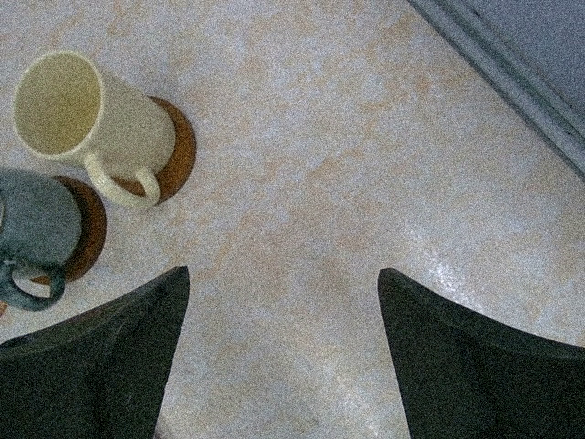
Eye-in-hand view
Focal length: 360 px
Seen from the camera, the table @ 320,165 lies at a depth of 31.8 centimeters.
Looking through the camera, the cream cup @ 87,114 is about 29.4 centimeters away.
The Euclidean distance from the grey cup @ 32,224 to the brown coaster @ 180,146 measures 13.6 centimeters.
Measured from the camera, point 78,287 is 35.2 centimeters away.
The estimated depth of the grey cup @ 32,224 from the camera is 28.3 centimeters.
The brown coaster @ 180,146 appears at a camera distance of 33.6 centimeters.
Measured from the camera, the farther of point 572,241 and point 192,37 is point 192,37.
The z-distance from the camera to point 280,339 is 30.6 centimeters.
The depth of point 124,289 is 34.2 centimeters.
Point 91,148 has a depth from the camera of 25.2 centimeters.
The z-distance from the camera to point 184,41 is 36.4 centimeters.
